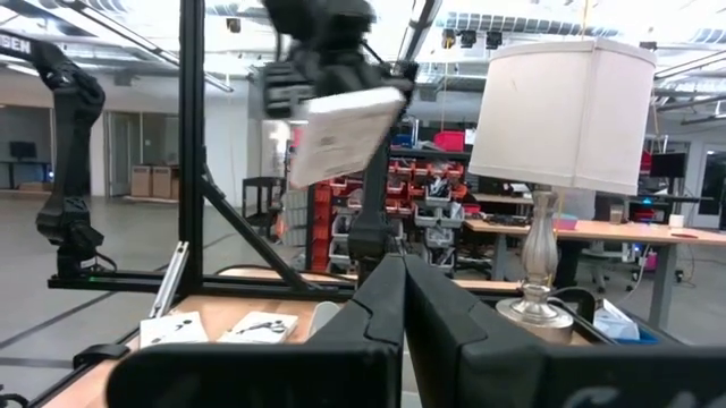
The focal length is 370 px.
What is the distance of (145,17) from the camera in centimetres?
381.8

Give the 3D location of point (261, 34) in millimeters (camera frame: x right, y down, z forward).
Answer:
(-1198, -1981, 4225)

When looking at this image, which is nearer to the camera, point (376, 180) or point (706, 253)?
point (376, 180)

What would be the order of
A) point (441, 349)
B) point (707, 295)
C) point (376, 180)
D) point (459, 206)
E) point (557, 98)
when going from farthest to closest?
1. point (707, 295)
2. point (459, 206)
3. point (376, 180)
4. point (557, 98)
5. point (441, 349)

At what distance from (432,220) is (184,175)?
5.455 feet

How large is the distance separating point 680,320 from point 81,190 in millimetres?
3680

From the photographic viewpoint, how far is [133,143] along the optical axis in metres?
5.056

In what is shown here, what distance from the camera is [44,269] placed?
3184mm

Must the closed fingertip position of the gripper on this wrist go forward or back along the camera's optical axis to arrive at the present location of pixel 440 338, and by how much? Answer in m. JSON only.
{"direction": "back", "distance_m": 0.043}

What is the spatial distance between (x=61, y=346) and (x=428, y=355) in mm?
2655

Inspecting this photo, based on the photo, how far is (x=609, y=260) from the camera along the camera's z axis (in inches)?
143.36

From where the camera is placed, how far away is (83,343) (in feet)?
6.661

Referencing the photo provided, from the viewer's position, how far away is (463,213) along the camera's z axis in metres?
2.232

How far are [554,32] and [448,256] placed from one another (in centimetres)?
274.2

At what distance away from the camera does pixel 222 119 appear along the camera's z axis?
460.7cm

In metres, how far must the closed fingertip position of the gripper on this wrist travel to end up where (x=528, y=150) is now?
0.489

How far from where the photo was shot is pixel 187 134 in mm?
679

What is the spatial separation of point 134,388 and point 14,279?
404.6 cm

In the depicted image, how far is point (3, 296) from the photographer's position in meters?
2.597

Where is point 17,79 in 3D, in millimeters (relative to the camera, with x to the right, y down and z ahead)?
(-4374, -1583, 4582)

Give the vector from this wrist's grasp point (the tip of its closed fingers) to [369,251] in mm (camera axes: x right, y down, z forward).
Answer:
(-2, 70, 604)

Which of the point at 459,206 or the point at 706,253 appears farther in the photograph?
the point at 706,253

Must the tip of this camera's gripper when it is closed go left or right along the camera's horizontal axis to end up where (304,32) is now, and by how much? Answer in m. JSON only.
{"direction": "left", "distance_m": 0.076}

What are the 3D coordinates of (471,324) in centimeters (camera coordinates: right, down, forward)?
(1.8, 2.1, 6.3)

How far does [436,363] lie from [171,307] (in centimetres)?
70.6

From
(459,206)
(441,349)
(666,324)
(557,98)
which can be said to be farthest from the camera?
(666,324)

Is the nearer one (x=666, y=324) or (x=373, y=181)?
(x=373, y=181)
